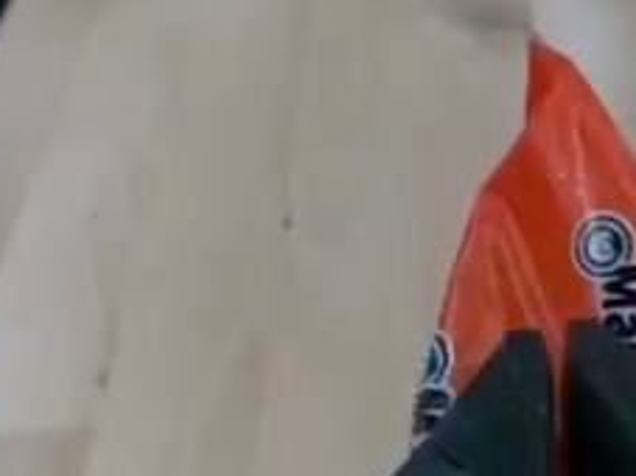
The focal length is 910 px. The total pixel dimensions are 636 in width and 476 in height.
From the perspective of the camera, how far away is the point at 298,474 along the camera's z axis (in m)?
0.242

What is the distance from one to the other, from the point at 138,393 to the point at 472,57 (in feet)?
0.566

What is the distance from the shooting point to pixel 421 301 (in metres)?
0.271

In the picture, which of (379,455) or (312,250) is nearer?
(379,455)

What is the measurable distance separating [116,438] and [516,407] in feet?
0.653

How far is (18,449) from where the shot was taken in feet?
0.872

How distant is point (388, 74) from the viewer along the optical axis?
34.5 cm

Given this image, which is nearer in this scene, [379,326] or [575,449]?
[575,449]

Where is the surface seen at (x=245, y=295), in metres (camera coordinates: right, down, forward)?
(-0.021, 0.018, 0.287)

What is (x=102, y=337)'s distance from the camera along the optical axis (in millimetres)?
287

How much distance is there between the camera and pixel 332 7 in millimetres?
382

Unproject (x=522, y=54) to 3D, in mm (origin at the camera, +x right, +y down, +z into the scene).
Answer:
(78, -70, 338)

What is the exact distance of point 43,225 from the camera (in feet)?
1.070

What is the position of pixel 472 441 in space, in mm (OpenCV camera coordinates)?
(13, 17, 74)

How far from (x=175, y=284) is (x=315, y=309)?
0.047m

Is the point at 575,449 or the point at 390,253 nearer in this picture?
the point at 575,449

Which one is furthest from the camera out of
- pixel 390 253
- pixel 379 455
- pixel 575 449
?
pixel 390 253

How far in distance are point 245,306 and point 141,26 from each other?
0.168m

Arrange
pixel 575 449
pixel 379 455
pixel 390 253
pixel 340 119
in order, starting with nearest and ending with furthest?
pixel 575 449 → pixel 379 455 → pixel 390 253 → pixel 340 119

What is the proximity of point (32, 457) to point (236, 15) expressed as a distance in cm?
20.4

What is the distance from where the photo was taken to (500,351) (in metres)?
0.096

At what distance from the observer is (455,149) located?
1.021ft

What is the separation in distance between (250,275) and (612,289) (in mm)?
184
